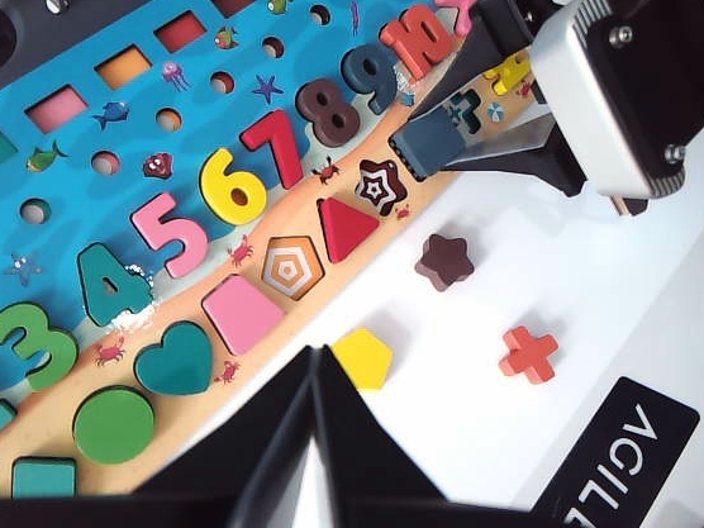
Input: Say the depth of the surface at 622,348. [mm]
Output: 379 mm
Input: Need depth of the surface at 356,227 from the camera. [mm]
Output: 324 mm
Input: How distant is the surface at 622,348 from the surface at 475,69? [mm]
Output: 211 mm
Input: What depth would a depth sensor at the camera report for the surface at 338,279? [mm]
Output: 322 mm
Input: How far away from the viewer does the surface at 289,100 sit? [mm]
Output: 325 mm
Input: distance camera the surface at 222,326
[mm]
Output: 288 mm
